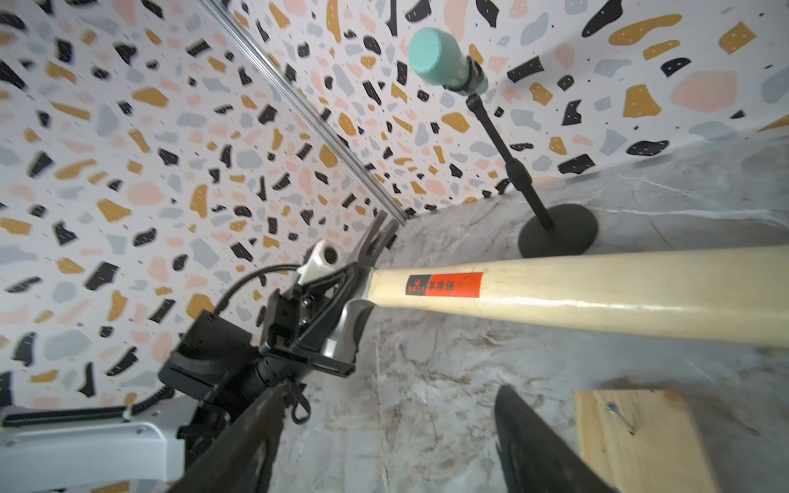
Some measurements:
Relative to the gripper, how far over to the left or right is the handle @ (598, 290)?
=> Should be 0.084 meters right.
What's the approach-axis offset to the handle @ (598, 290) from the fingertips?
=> 0.030 meters ahead.
